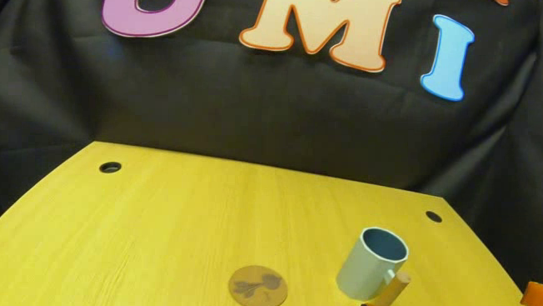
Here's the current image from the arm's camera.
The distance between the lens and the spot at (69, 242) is 306 millimeters.
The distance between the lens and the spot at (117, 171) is 524 millimeters.
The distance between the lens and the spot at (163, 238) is 377 millimeters.
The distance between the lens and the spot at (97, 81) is 536 millimeters.
